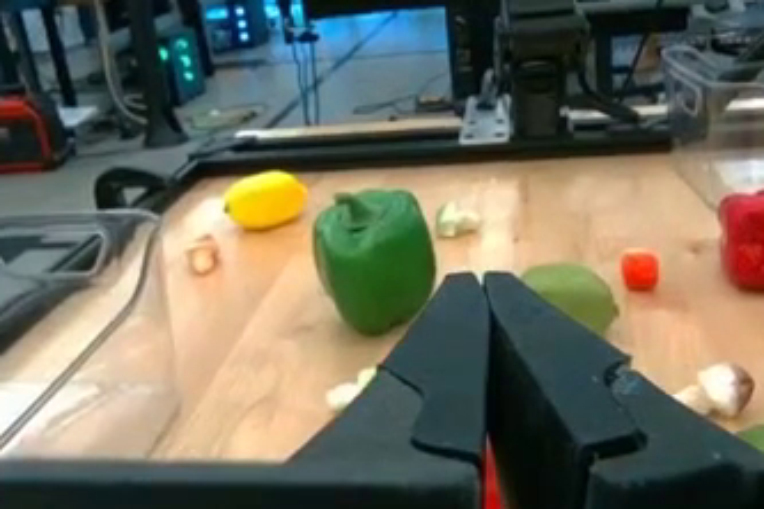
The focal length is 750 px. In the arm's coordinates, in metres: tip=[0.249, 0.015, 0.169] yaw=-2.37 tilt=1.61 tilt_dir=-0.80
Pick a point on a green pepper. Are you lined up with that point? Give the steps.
Green pepper: pixel (370, 232)
Spot straight below the gripper: below the picture
Error right in the picture ≈ -0.048 m
Error up in the picture ≈ 0.316 m
Picture right, in the arm's axes = (cos(yaw), sin(yaw)) = (cos(-2.37), sin(-2.37)) = (-0.717, -0.697)
Picture up, in the arm's axes = (-sin(yaw), cos(yaw)) = (0.697, -0.717)
Move = error right · picture right + error up · picture up = -0.048 · (-0.717, -0.697) + 0.316 · (0.697, -0.717) = (0.255, -0.193) m
Goal = tip + move = (0.249, 0.015) + (0.255, -0.193) = (0.504, -0.178) m
Length of the move = √(0.255² + (-0.193)²) = 0.320 m
Lined up (within 0.02 m)? 0.320 ≥ 0.02, so no
